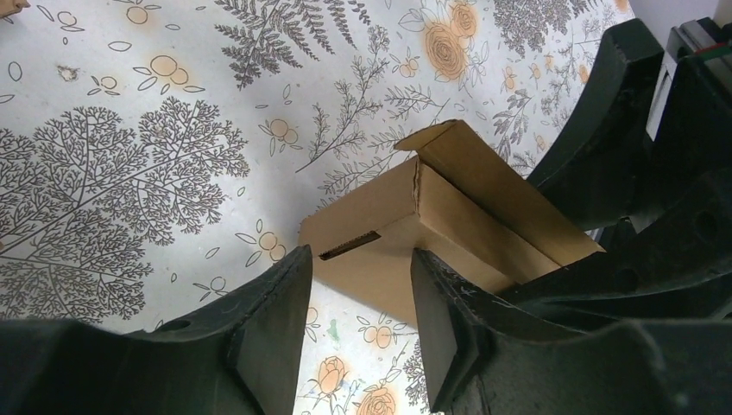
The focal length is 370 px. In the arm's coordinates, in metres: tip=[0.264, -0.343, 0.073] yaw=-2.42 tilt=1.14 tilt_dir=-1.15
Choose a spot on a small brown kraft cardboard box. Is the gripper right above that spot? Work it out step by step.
Small brown kraft cardboard box: at (451, 205)
Spot straight below the gripper: (342, 259)
Offset right in the picture: about 0.023 m
Offset up in the picture: about 0.020 m
Picture right, in the arm's axes = (cos(yaw), sin(yaw)) = (cos(-2.42), sin(-2.42)) = (-0.751, -0.661)
Picture up, in the arm's axes = (-sin(yaw), cos(yaw)) = (0.661, -0.751)
Move = offset right * picture right + offset up * picture up = 0.023 * (-0.751, -0.661) + 0.020 * (0.661, -0.751) = (-0.004, -0.030) m
Target = tip + move = (0.264, -0.343) + (-0.004, -0.030) = (0.260, -0.373) m
Length of the move = sqrt((-0.004)^2 + (-0.030)^2) = 0.030 m
Lined up (within 0.02 m)? 0.030 >= 0.02, so no
